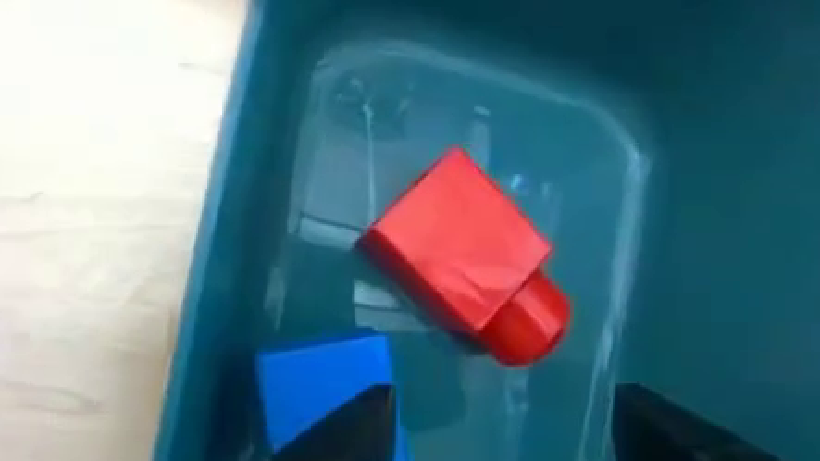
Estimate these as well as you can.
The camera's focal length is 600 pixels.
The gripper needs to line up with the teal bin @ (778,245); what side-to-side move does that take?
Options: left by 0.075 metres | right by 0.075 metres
right by 0.075 metres
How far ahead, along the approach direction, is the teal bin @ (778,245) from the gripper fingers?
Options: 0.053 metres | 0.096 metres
0.053 metres
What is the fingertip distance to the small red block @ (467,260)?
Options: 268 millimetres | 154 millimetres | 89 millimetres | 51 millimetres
51 millimetres
